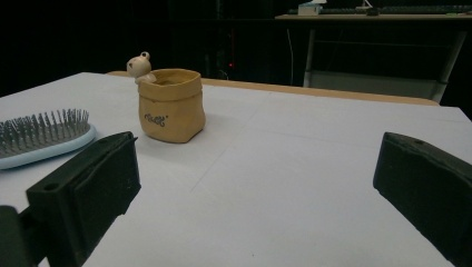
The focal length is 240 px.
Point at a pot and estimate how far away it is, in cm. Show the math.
Pixel: (173, 106)
Edge pixels: (140, 100), (202, 94)
Span in the image = √((202 − 140)² + (100 − 94)²) = 62 px
True span ≈ 7.5 cm
Depth = focal length × true span ÷ span in the image = 240 × 7.5 ÷ 62 = 29.0 cm
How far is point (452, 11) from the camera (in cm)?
110.6
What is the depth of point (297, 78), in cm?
170.0
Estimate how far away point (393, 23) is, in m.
0.904
